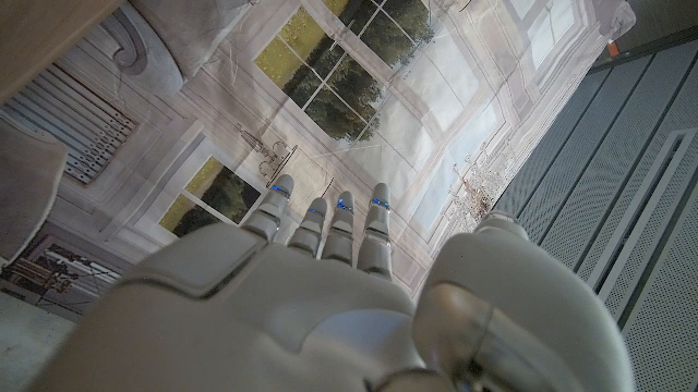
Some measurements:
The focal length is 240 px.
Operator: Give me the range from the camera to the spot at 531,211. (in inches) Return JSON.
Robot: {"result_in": 58.1}
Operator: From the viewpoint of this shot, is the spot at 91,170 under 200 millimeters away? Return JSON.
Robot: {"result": false}
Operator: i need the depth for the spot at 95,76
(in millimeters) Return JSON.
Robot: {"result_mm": 423}
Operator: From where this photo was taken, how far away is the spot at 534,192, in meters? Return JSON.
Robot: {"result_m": 1.548}
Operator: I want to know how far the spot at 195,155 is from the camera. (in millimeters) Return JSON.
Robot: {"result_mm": 489}
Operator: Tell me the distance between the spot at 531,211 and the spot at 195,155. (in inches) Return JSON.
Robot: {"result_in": 67.8}
